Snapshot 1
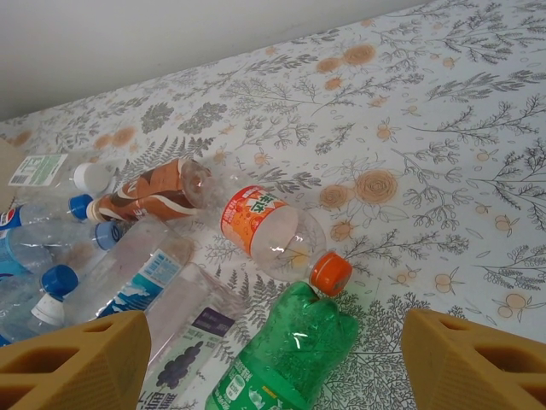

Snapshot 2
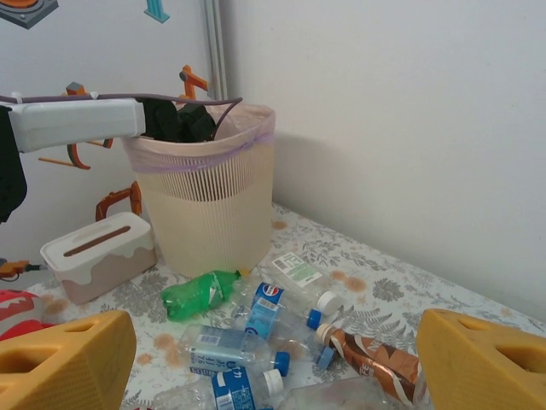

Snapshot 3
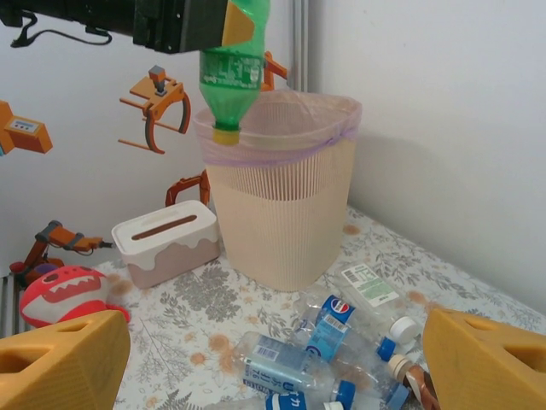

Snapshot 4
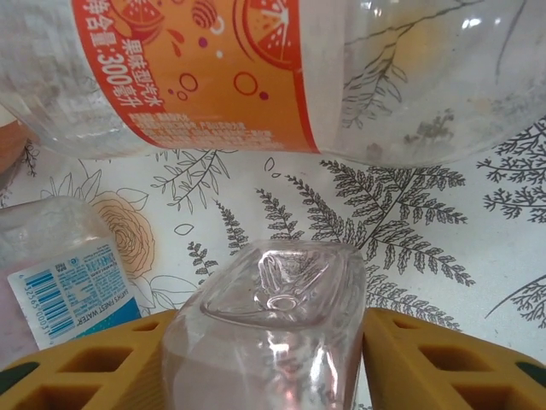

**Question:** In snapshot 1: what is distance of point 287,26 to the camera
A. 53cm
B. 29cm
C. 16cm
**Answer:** A

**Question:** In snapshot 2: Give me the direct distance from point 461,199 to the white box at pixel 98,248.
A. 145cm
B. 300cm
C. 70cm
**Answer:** C

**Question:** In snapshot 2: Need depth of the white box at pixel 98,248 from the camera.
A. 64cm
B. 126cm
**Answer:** A

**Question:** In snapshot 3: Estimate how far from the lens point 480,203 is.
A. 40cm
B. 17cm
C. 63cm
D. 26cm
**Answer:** C

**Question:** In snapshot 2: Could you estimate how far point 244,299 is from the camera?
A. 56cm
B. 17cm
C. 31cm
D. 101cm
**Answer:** A

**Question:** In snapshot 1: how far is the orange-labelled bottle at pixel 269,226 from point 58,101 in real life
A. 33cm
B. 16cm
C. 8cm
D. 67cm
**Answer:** D

